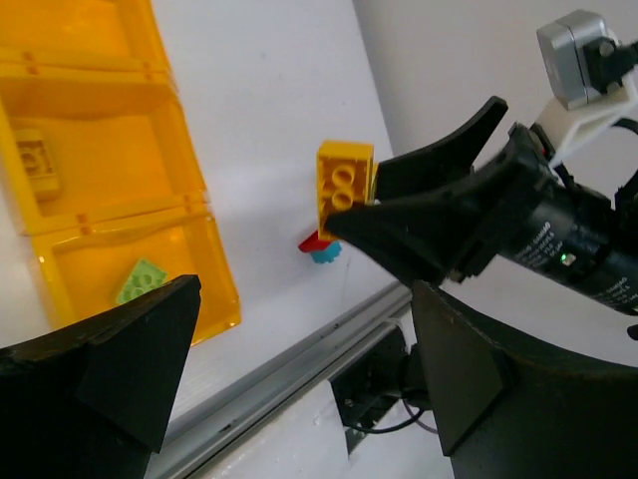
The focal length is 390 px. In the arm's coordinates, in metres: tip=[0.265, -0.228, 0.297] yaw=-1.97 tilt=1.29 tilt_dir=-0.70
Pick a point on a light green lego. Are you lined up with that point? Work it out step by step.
Light green lego: at (147, 276)
Spot straight below the gripper: (74, 322)
Error right in the picture: about 0.049 m
Error up in the picture: about 0.044 m
Picture right, in the arm's axes = (cos(yaw), sin(yaw)) = (cos(-1.97), sin(-1.97)) = (-0.389, -0.921)
Picture up, in the arm's axes = (-sin(yaw), cos(yaw)) = (0.921, -0.389)
Move = error right * picture right + error up * picture up = 0.049 * (-0.389, -0.921) + 0.044 * (0.921, -0.389) = (0.021, -0.062) m
Goal = tip + move = (0.265, -0.228) + (0.021, -0.062) = (0.286, -0.290) m
Distance to move = sqrt(0.021^2 + (-0.062)^2) = 0.065 m
Lined up (within 0.02 m)? 0.065 >= 0.02, so no
